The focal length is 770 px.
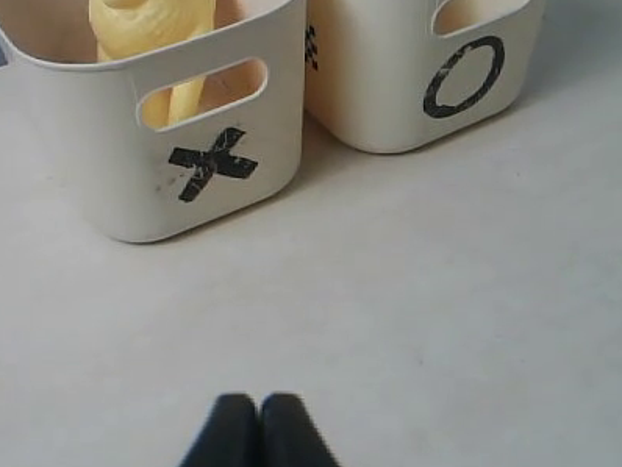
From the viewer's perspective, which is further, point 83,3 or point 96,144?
point 83,3

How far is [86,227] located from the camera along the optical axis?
1.658 feet

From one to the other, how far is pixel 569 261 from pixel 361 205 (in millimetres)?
131

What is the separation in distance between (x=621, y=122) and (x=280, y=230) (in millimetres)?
260

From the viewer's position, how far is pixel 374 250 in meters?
0.486

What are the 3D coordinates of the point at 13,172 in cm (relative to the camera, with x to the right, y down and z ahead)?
(-21.7, -4.4, 54.8)

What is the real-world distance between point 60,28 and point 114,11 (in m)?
0.141

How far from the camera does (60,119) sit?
1.366 feet

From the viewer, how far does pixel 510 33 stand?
1.705 ft

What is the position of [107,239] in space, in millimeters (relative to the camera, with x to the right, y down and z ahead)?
(-134, 4, 497)

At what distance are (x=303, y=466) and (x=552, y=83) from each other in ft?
1.847

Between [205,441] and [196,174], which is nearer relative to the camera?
[205,441]

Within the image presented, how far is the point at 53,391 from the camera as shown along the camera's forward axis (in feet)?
1.365

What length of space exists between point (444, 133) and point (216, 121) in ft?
0.611

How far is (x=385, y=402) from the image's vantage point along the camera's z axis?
40.9cm

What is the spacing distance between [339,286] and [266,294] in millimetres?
45

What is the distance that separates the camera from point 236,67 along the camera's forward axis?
51.0 centimetres

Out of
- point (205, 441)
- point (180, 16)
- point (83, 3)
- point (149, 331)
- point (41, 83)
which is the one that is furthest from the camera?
point (83, 3)

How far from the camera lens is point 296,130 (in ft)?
1.632

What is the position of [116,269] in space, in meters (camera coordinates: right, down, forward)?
(-0.123, 0.023, 0.479)

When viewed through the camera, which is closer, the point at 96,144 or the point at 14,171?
the point at 96,144

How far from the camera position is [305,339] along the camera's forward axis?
1.438 feet

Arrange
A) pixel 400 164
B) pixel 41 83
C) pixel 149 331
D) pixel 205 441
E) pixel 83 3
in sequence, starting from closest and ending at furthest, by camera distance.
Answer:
pixel 205 441
pixel 41 83
pixel 149 331
pixel 400 164
pixel 83 3
